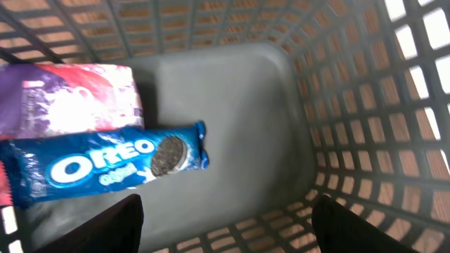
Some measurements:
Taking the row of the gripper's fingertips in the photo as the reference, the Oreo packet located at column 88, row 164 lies above it.
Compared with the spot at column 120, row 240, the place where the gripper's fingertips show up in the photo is higher.
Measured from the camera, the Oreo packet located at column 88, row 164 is 20 centimetres away.
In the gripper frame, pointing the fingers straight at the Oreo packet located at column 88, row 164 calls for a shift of 12 centimetres to the left and 5 centimetres down.
